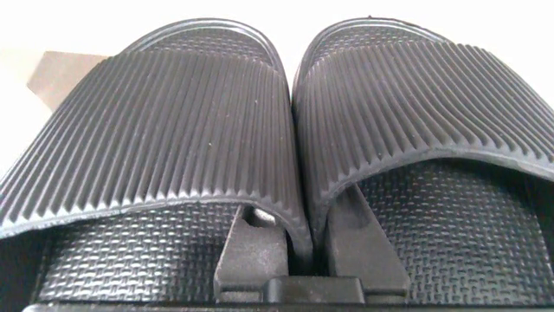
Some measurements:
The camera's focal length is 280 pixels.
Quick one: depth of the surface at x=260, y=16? 22.5 cm
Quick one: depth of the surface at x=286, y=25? 21.9 cm
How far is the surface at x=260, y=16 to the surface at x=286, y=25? 2.4 cm
